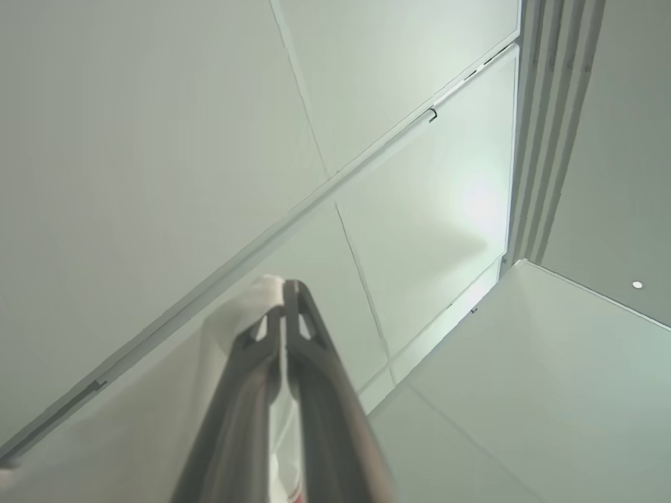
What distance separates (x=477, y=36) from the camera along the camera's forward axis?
1100 millimetres

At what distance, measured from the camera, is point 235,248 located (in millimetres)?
860

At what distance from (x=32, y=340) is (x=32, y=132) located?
381 millimetres

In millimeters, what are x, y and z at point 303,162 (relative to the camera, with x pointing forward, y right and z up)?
(876, -76, 208)

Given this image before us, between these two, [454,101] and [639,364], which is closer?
[454,101]

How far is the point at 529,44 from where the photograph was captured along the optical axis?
1.17 meters

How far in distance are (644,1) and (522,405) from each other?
1.25m

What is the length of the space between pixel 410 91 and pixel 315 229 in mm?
437

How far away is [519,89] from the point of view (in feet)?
4.22

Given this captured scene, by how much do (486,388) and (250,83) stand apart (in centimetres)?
123.7

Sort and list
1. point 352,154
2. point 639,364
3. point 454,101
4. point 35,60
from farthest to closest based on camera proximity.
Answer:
point 639,364 > point 454,101 > point 352,154 > point 35,60

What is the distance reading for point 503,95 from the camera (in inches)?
50.03

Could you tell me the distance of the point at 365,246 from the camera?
112.7 centimetres

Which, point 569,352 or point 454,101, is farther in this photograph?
point 569,352

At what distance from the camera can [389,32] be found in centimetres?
87.8

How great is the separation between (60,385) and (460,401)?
1.21 metres

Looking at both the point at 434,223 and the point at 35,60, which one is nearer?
the point at 35,60

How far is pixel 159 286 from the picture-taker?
76.5 centimetres

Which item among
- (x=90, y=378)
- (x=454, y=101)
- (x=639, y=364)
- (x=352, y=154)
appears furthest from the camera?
(x=639, y=364)

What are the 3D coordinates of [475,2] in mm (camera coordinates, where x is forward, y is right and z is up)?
(1034, 367, 657)

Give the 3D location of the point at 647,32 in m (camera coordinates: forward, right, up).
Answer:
(1.051, 0.819, 0.576)

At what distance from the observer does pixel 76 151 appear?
552 mm

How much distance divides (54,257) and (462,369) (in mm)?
1304
